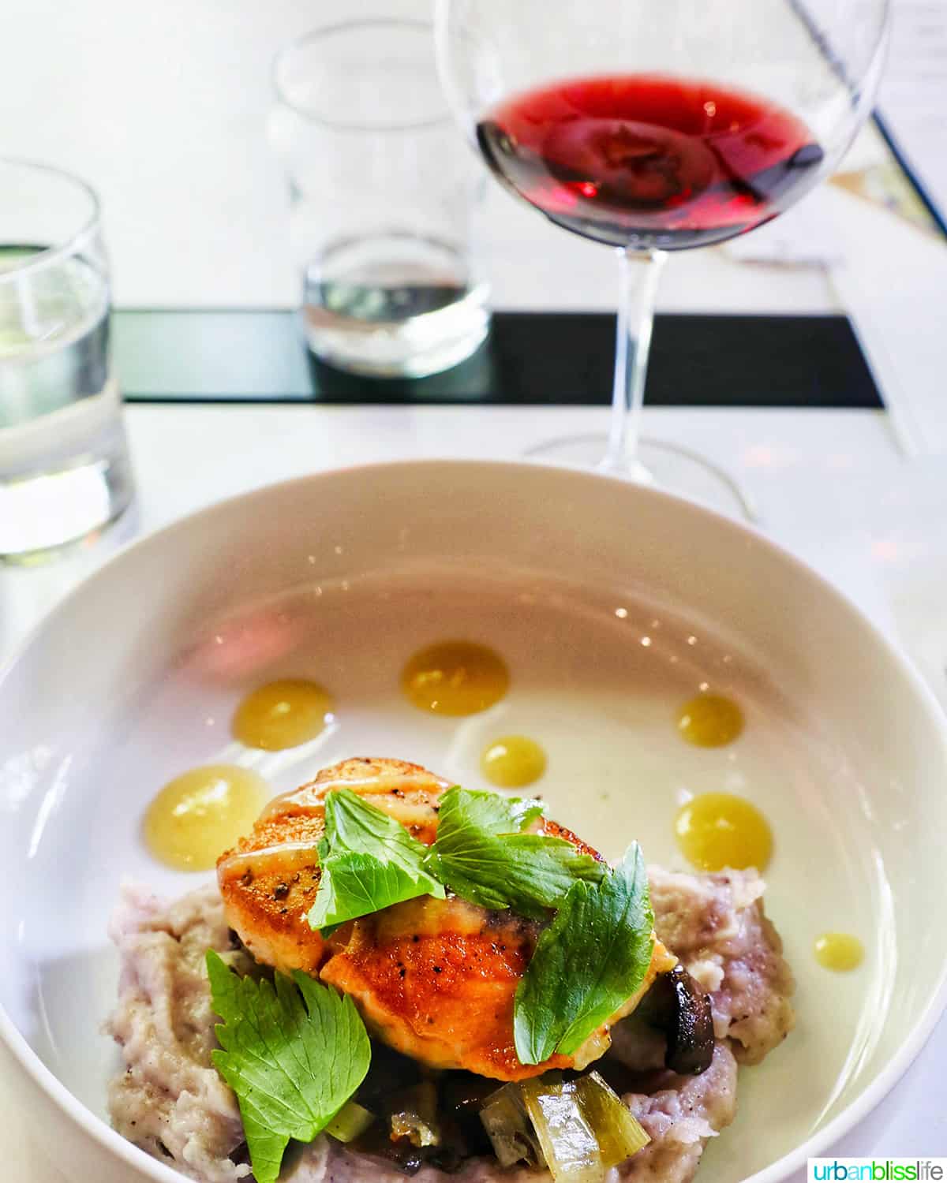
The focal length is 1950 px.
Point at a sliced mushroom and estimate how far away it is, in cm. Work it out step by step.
Pixel: (681, 1021)
Opposite edges: (668, 972), (698, 1076)
Size in the image = √((698 - 668)² + (1076 - 972)²) = 108 px
Physical size ≈ 2.4 cm
Depth = focal length × physical size / size in the image = 1950 × 2.4 / 108 = 43.3 cm
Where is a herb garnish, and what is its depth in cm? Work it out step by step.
Pixel: (585, 960)
Opposite edges: (525, 1062), (639, 847)
Size in the image = √((639 - 525)² + (1062 - 847)²) = 243 px
Physical size ≈ 5.2 cm
Depth = focal length × physical size / size in the image = 1950 × 5.2 / 243 = 41.7 cm
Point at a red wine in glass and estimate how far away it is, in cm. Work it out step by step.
Pixel: (650, 158)
Opposite edges: (480, 146), (818, 169)
Size in the image = √((818 - 480)² + (169 - 146)²) = 339 px
Physical size ≈ 9.6 cm
Depth = focal length × physical size / size in the image = 1950 × 9.6 / 339 = 55.2 cm
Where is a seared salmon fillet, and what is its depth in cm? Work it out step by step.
Pixel: (399, 944)
Opposite edges: (253, 827), (584, 1065)
Size in the image = √((584 - 253)² + (1065 - 827)²) = 408 px
Physical size ≈ 8.9 cm
Depth = focal length × physical size / size in the image = 1950 × 8.9 / 408 = 42.5 cm
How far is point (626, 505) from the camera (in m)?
0.56
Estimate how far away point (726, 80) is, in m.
0.56
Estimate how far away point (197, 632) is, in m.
0.55
